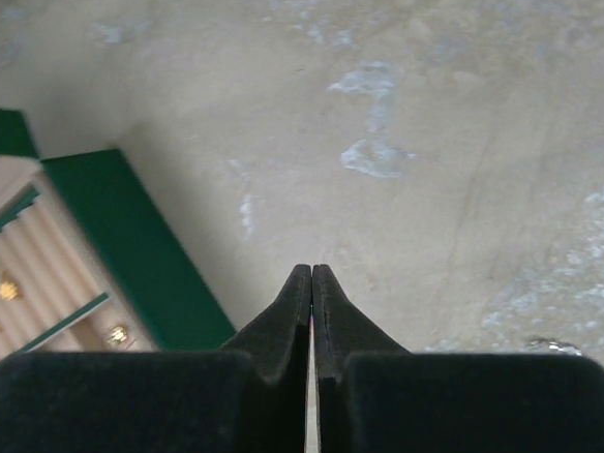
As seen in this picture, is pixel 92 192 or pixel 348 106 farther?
pixel 92 192

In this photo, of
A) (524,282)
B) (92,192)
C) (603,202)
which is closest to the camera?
(603,202)

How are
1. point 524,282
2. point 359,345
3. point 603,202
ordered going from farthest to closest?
point 524,282, point 603,202, point 359,345

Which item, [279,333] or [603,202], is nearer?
[279,333]

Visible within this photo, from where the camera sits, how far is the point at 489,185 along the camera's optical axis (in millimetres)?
216

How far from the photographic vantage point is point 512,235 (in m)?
0.22

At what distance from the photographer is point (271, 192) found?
256 mm

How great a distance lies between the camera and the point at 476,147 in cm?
21.3

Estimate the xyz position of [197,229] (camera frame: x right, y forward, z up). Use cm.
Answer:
(-6.5, 28.0, -0.2)

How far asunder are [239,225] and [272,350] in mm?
194

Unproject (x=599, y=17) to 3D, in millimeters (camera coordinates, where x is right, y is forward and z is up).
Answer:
(125, 183, 88)

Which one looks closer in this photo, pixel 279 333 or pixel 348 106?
pixel 279 333

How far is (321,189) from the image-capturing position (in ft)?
0.81

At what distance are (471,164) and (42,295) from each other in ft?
0.81

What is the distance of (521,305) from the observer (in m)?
0.23

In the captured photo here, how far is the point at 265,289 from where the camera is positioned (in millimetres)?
274

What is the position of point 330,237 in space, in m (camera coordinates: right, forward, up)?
(0.016, 0.251, -0.006)

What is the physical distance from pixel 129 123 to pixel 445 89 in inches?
7.26

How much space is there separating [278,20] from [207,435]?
0.761ft

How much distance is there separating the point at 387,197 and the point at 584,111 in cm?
9.7

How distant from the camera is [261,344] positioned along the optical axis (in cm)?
8.1

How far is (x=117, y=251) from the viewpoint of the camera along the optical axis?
0.24 meters

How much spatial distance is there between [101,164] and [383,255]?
17.1cm
